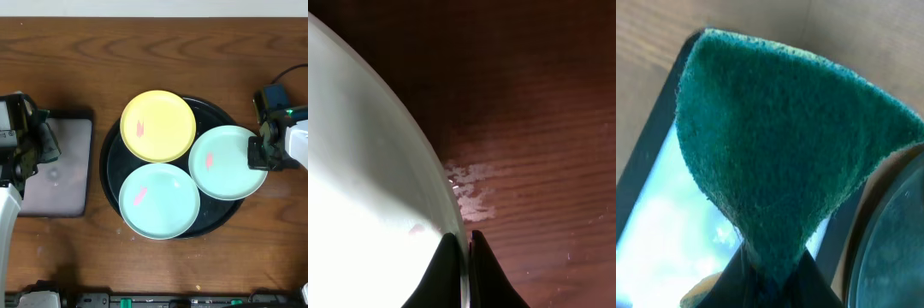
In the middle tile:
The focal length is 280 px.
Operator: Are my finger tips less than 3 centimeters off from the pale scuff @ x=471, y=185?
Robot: No
